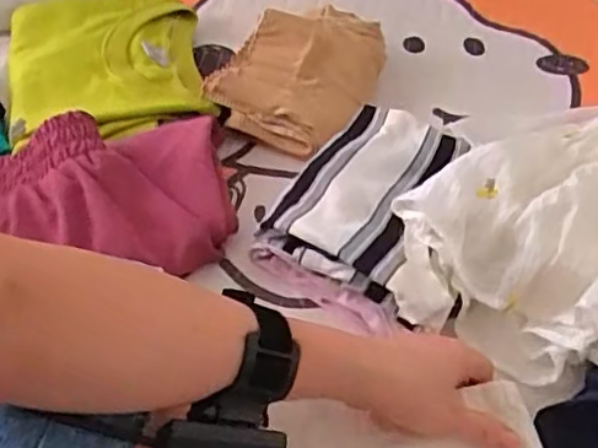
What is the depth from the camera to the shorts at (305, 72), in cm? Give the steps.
Edge pixels: (352, 13), (244, 134)
Actual span across the line of sight ≈ 16.6 cm
Span in pixels = √((352 − 244)² + (134 − 13)²) = 162 px
Focal length ≈ 680 px
Depth = focal length × actual span / span in pixels = 680 × 16.6 / 162 = 69.7 cm
